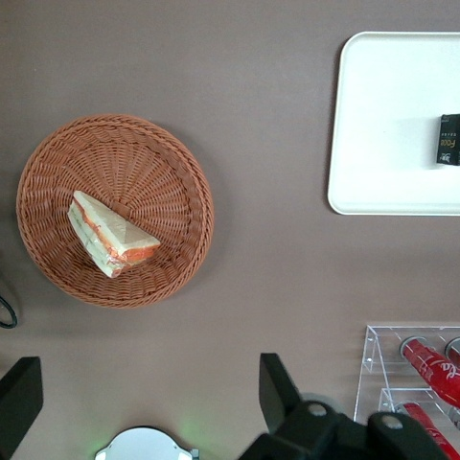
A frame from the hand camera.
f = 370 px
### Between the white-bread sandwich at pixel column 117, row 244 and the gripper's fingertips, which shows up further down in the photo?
the gripper's fingertips

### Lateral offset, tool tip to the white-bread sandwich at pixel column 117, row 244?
100 millimetres left

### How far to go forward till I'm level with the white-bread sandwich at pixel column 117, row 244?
around 340 millimetres

